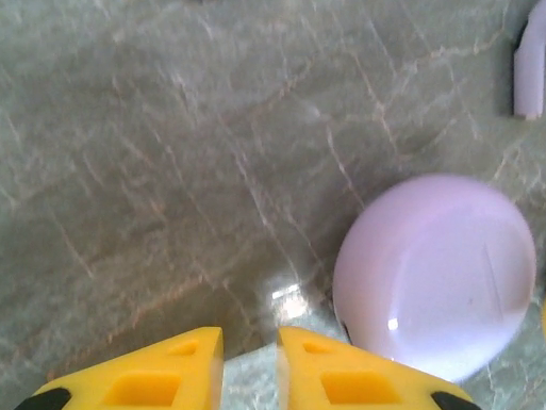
**Question:** In the actual world, the point at (385, 195) is how far from the point at (241, 281)?
[1] 37 mm
[2] 19 mm
**Answer:** 1

**Question:** In the actual world, the point at (198, 403) is how far from the point at (131, 184)?
[1] 24 mm
[2] 41 mm
**Answer:** 2

**Question:** In the actual world, the point at (188, 374) is how far from the point at (72, 78)?
[1] 55 mm
[2] 111 mm
**Answer:** 1

**Question:** Is distance camera to the point at (188, 374) smaller than 30 mm?
[1] No
[2] Yes
**Answer:** 1

**Question:** What is the distance between the camera and the point at (72, 78)?
[1] 124 mm
[2] 72 mm
**Answer:** 2

**Question:** What's the additional depth of the point at (241, 281) compared with the point at (60, 89)?
[1] 23 mm
[2] 11 mm
**Answer:** 1

